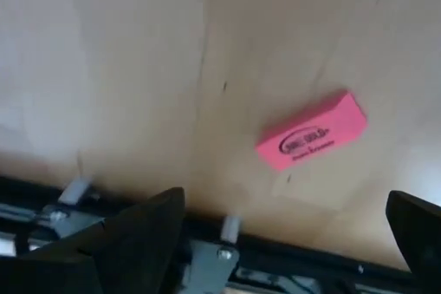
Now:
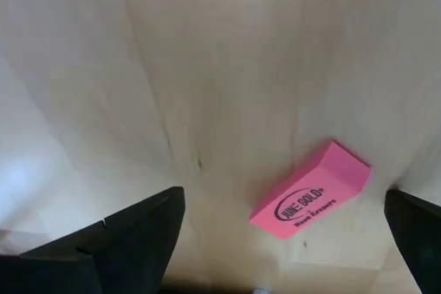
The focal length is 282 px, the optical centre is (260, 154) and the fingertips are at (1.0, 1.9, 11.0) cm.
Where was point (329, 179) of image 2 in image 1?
[336, 122]
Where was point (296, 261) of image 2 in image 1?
[275, 194]
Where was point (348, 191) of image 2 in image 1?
[349, 135]
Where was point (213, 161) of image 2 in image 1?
[235, 88]
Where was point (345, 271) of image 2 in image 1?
[312, 208]
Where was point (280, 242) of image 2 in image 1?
[268, 175]
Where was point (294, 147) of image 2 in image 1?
[314, 91]
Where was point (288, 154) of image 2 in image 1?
[307, 96]
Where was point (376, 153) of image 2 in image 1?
[376, 108]
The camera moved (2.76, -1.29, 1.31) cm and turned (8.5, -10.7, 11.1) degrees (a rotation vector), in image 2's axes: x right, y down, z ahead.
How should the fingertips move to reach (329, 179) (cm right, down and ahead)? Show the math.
Same point in image 1: (336, 122)
Lens distortion: small
Without the rotation = (336, 122) rotated by (-8.5, 10.7, -11.1) degrees = (391, 143)
Parallax in x = 391 − 329 = 62 px
Pixels from centre = 391 − 260 = 131 px
Depth = (focal length × move right − pixels from centre × move ahead) ÷ parallax = (282 × 2.76 − 131 × 1.31) ÷ 62 = (778.32 − 171.61) ÷ 62 = 606.71 ÷ 62 = 9.8 cm
Right of the camera = (x − centre x) × depth ÷ focal length = (329 − 260) × 9.8 ÷ 282 = 2.4 cm
Down from the camera = (y − centre y) × depth ÷ focal length = (179 − 154) × 9.8 ÷ 282 = 0.9 cm
From the fingertips = (right, down, depth) − fingertips = (2.4, 0.9, 9.8) − (1.0, 1.9, 11.0) = (1.4, -1.0, -1.2) cm
Between the fingers? maybe
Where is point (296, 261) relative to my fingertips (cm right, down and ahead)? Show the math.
Same point in image 1: (275, 194)
Lens distortion: small
Without the rotation = (275, 194) rotated by (-8.5, 10.7, -11.1) degrees = (342, 230)
Parallax in x = 342 − 296 = 46 px
Pixels from centre = 342 − 260 = 82 px
Depth = (focal length × move right − pixels from centre × move ahead) ÷ parallax = (282 × 2.76 − 82 × 1.31) ÷ 46 = (778.32 − 107.42) ÷ 46 = 670.9 ÷ 46 = 14.6 cm
Right of the camera = (x − centre x) × depth ÷ focal length = (296 − 260) × 14.6 ÷ 282 = 1.9 cm
Down from the camera = (y − centre y) × depth ÷ focal length = (261 − 154) × 14.6 ÷ 282 = 5.5 cm
From the fingertips = (right, down, depth) − fingertips = (1.9, 5.5, 14.6) − (1.0, 1.9, 11.0) = (0.9, 3.6, 3.6) cm
Between the fingers? no
